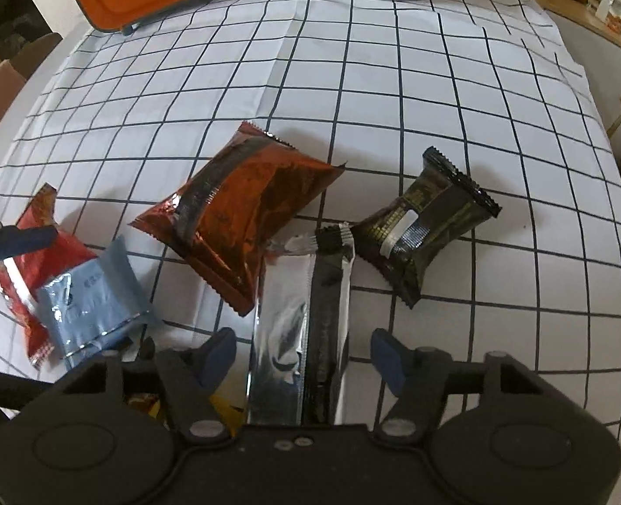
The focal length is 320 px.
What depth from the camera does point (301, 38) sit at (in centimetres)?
26.0

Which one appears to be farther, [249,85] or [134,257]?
[249,85]

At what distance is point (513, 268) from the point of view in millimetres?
171

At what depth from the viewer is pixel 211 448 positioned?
0.163 ft

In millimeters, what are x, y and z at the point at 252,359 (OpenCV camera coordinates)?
(-27, 51, 147)

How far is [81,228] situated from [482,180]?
29.3cm

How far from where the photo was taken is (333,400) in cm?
13.8

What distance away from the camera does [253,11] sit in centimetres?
28.7

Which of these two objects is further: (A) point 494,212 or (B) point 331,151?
(B) point 331,151

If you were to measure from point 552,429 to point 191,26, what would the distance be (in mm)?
430

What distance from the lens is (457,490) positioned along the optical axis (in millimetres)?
37

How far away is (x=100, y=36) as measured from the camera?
1.046 ft

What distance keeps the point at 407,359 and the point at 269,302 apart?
7.8cm

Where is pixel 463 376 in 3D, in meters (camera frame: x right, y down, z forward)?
(0.042, 0.034, 0.077)

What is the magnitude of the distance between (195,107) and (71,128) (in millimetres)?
153

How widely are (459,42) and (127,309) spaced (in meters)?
0.358

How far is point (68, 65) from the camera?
0.296 meters

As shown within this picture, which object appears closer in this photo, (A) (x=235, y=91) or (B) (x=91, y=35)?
(A) (x=235, y=91)

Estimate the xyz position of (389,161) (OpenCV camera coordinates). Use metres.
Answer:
(0.052, -0.059, 0.202)

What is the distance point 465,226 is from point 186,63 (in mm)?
285

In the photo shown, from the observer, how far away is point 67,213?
21.3 cm

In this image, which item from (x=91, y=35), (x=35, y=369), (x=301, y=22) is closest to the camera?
(x=35, y=369)

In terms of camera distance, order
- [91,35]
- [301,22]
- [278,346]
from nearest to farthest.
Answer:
[278,346] < [301,22] < [91,35]
